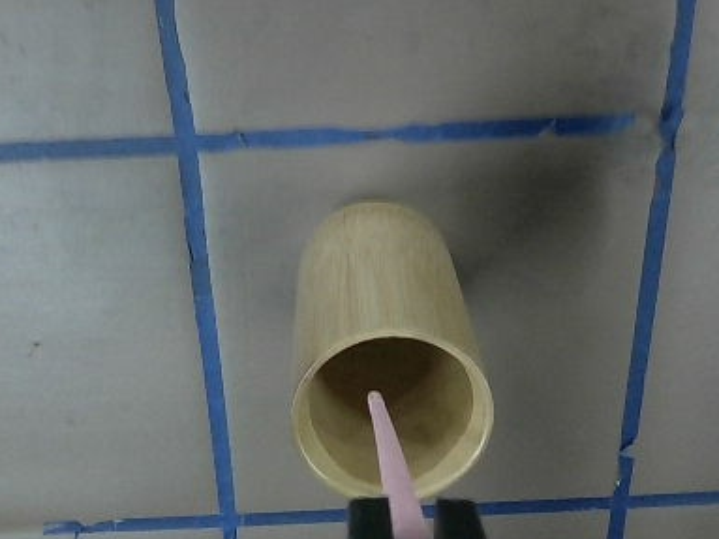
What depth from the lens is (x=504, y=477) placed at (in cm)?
52.3

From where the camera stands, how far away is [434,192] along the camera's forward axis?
437 millimetres

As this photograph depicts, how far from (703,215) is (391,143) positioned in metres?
0.167

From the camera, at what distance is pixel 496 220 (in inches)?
17.54

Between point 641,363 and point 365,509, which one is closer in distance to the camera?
point 365,509

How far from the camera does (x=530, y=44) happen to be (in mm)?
405

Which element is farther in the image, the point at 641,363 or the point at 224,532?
the point at 224,532

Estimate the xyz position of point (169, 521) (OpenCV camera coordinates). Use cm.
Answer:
(-11.5, 15.2, 53.1)

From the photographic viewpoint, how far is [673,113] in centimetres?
42.2

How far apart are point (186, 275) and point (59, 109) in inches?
4.13

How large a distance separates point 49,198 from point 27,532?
22.3 cm

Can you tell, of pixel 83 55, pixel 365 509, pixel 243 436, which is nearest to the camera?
pixel 365 509

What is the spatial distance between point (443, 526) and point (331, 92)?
296mm

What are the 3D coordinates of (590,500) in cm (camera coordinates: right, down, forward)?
(14.0, 14.0, 53.4)

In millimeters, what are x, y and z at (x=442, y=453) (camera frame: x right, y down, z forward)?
(35, 77, 369)

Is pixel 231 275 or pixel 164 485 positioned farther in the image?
pixel 164 485

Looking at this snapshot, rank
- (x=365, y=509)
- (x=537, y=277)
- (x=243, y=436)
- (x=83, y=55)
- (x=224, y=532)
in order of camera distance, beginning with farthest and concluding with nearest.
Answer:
1. (x=224, y=532)
2. (x=243, y=436)
3. (x=537, y=277)
4. (x=83, y=55)
5. (x=365, y=509)

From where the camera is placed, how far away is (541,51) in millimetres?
406

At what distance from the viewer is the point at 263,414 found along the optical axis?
0.497 metres

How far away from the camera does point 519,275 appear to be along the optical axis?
18.13 inches

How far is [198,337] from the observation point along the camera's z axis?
1.549ft

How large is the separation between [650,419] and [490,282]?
135mm

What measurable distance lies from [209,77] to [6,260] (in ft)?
0.480
